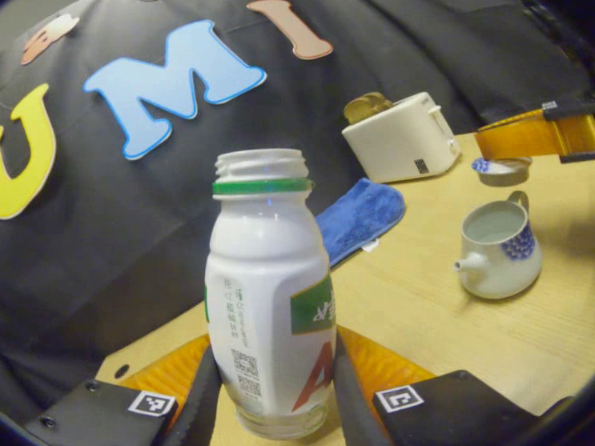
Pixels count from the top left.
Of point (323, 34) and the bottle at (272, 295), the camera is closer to the bottle at (272, 295).
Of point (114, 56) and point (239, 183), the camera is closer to point (239, 183).
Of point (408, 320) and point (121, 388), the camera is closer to point (121, 388).
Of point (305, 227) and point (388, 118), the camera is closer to point (305, 227).
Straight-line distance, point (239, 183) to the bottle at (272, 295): 4.4cm.
